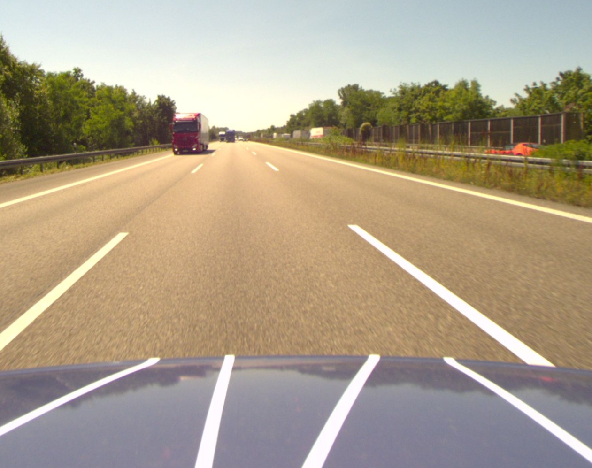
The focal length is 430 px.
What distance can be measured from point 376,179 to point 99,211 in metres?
9.64

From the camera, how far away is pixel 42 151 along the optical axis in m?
27.1

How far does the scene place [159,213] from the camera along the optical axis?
9.20m

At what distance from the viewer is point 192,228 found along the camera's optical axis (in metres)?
7.77

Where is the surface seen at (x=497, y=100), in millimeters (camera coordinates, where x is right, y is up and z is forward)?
(29669, 20340, 67218)

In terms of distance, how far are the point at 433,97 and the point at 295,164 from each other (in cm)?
5201

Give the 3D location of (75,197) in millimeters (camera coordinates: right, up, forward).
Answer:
(-6339, 944, 11448)

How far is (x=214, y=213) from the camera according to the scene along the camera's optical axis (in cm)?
909

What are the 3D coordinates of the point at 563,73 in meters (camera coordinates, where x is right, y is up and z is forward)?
(27.24, 16.92, 46.77)

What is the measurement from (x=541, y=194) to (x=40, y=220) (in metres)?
11.0

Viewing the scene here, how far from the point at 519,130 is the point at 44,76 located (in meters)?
44.7

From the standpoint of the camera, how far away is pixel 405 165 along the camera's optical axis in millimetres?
18775

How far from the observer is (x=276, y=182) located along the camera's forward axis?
1493 cm

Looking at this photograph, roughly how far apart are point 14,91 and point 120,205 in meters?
19.3

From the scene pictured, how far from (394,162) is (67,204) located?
14.5 m

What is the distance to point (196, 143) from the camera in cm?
3795

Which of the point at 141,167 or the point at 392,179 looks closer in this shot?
the point at 392,179

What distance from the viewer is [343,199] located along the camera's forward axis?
36.3 feet

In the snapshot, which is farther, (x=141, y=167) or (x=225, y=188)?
(x=141, y=167)

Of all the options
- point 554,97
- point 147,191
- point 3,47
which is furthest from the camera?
point 554,97

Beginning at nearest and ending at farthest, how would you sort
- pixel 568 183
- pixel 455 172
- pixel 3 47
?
pixel 568 183 → pixel 455 172 → pixel 3 47

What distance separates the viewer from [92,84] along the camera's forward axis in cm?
4285

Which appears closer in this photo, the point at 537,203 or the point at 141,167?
the point at 537,203
